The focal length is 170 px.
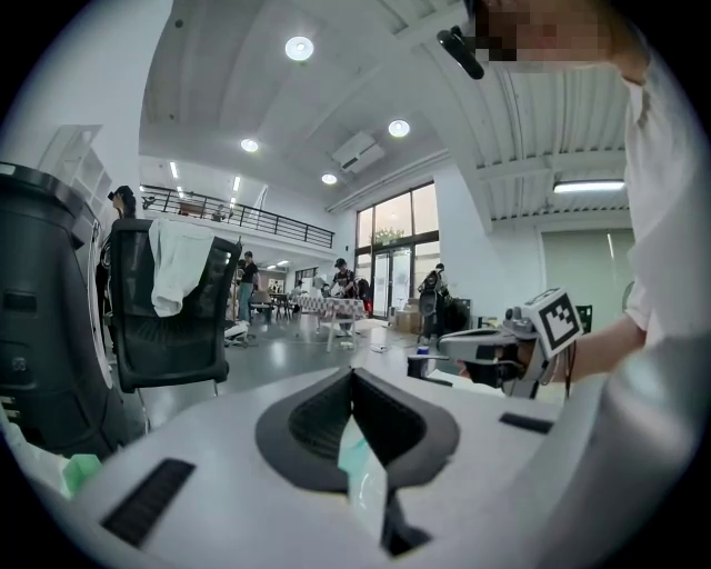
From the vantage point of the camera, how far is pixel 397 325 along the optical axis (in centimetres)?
412.2

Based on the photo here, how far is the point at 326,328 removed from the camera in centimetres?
368.8

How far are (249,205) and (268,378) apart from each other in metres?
6.065

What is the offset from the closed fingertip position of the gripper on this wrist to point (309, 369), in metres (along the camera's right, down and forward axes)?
(-0.489, 0.853, 1.533)

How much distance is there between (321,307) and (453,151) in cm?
249.8

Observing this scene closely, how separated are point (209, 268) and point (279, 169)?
631.3 centimetres

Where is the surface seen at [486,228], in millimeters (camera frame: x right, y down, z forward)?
(2856, -1225, 3000)

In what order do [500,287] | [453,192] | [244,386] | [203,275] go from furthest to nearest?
[453,192] > [500,287] > [244,386] > [203,275]

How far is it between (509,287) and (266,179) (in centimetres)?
752.9

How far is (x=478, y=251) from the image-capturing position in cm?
330.1

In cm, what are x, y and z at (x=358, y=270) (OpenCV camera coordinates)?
(14.1, -53.4, 634.9)

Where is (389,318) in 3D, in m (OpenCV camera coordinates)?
(0.988, 0.962, 4.651)

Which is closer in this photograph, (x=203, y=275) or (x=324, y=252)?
(x=203, y=275)

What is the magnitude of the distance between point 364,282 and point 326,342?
3387 mm

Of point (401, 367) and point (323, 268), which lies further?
point (323, 268)

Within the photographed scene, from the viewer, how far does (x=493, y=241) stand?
119.97 inches

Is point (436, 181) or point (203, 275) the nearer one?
point (203, 275)

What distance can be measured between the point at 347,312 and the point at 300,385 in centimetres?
223.8

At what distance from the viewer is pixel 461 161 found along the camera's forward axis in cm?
151.1

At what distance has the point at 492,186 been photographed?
2.007 meters

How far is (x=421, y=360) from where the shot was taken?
39.2 centimetres

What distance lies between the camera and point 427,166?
404.0 centimetres

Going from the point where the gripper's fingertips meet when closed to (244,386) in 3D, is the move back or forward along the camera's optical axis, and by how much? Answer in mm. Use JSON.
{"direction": "forward", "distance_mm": 1014}

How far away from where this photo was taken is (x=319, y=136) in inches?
159.21

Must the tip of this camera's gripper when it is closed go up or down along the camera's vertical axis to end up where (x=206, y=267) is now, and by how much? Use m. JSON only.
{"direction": "up", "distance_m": 0.117}

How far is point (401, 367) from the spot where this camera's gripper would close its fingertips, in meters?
2.016

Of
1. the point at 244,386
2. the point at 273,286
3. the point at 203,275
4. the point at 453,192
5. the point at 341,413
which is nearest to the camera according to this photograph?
the point at 341,413
